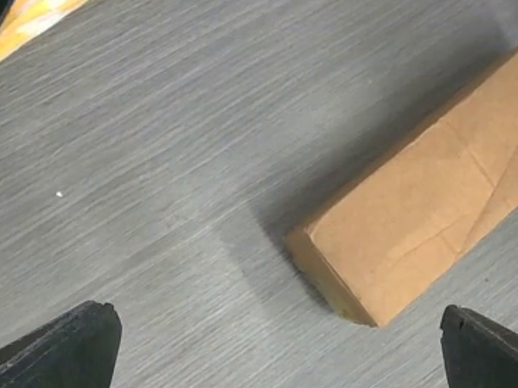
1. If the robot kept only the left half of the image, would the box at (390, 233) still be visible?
No
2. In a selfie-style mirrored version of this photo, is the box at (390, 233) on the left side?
Yes
